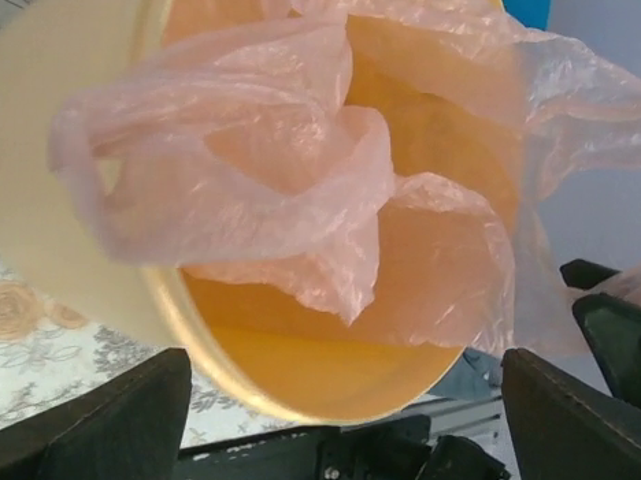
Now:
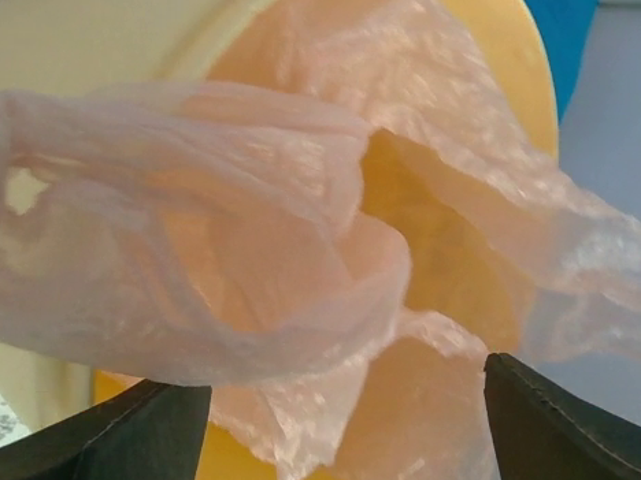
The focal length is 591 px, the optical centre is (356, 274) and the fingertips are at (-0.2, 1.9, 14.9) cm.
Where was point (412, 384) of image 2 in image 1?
[431, 249]
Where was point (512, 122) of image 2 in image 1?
out of view
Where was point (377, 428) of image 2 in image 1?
[410, 295]
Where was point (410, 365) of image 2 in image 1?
[427, 232]
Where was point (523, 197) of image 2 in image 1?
[476, 40]
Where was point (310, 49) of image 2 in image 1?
out of view
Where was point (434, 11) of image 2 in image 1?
out of view
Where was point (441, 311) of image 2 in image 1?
[435, 172]
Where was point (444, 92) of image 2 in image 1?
out of view
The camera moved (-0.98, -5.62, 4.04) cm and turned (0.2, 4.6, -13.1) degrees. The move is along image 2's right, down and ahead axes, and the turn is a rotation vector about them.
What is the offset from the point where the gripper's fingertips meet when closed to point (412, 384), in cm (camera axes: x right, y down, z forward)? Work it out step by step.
In image 1: (431, 249)
Lens distortion: small
With the camera's turn undone = (431, 249) rotated by (-0.2, -4.6, 13.1) degrees = (387, 263)
Disparity in y = 263 − 384 = -121 px
Pixels from centre = 263 − 274 = -11 px
Depth = (focal length × move down − pixels from centre × move ahead) ÷ disparity = (591 × (-5.62) − (-11) × 4.04) ÷ (-121) = (-3321.42 − (-44.44)) ÷ (-121) = -3276.98 ÷ (-121) = 27.1 cm
Right of the camera = (x − centre x) × depth ÷ focal length = (412 − 356) × 27.1 ÷ 591 = 2.6 cm
Down from the camera = (y − centre y) × depth ÷ focal length = (384 − 274) × 27.1 ÷ 591 = 5.0 cm
Offset = (right, down, depth) − fingertips = (2.6, 5.0, 27.1) − (-0.2, 1.9, 14.9) = (2.8, 3.1, 12.2) cm
Between the fingers? no
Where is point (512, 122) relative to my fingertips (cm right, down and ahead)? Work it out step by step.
In image 1: out of view, so can't triangulate
Estimated depth ≈ 19.7 cm
Right of the camera = (x − centre x) × depth ÷ focal length = (512 − 356) × 19.7 ÷ 591 = 5.2 cm
Down from the camera = (y − centre y) × depth ÷ focal length = (122 − 274) × 19.7 ÷ 591 = -5.1 cm
Offset = (right, down, depth) − fingertips = (5.2, -5.1, 19.7) − (-0.2, 1.9, 14.9) = (5.4, -7.0, 4.8) cm
Between the fingers? no
